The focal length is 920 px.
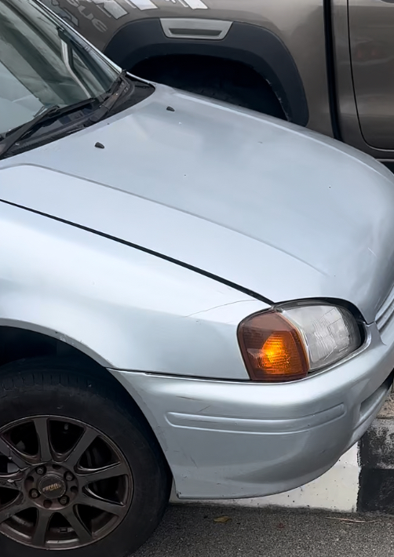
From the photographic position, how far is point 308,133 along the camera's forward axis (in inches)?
136

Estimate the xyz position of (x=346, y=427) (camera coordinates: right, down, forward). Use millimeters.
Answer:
(392, 393, 2409)

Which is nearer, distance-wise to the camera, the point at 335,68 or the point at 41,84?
the point at 41,84

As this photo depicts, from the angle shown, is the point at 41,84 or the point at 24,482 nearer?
the point at 24,482

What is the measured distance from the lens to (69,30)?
146 inches

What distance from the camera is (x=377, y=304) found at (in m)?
2.58

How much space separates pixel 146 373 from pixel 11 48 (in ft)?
5.12

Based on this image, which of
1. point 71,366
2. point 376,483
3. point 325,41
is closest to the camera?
point 71,366

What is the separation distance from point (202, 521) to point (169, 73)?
8.83 ft

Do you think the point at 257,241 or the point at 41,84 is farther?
the point at 41,84

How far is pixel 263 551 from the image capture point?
2.81m

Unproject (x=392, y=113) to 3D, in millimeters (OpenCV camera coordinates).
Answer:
(969, -821, 4647)

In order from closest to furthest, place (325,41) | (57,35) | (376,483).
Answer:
1. (376,483)
2. (57,35)
3. (325,41)

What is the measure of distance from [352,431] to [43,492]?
2.84 ft

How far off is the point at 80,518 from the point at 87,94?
153 cm

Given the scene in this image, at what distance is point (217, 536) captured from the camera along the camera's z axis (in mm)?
2875

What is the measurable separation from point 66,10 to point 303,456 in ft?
10.1

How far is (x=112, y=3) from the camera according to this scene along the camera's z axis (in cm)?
463

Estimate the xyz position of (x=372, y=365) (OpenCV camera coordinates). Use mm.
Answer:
(466, 231, 2453)

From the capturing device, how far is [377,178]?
3184mm

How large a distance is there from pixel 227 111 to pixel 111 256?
1.33 metres

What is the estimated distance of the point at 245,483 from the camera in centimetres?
238

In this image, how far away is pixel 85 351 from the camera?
7.45 ft
